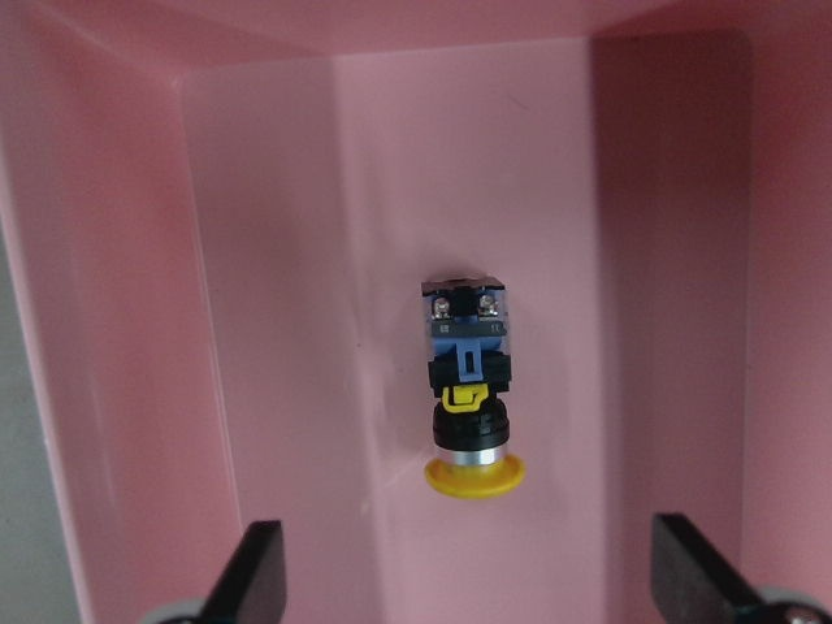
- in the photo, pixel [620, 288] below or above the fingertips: Above.
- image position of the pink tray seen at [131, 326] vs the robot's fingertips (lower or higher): Higher.
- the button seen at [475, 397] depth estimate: 8.4 inches.
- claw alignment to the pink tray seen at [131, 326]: 4.1 inches to the left and 2.0 inches up.
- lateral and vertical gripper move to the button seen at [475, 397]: 0.3 inches to the right and 0.9 inches up.
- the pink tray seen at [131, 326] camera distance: 7.6 inches.
